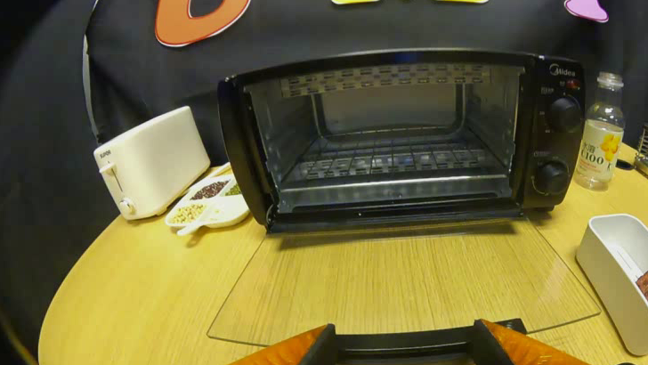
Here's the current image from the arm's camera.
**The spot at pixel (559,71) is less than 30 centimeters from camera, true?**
yes

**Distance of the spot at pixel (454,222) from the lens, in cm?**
25.4 centimeters

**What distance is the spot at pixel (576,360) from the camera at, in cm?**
5.5 centimeters

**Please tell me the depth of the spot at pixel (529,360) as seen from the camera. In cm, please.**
6.8 centimeters

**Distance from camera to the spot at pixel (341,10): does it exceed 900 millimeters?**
no

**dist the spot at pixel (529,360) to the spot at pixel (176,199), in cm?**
54.1 centimeters

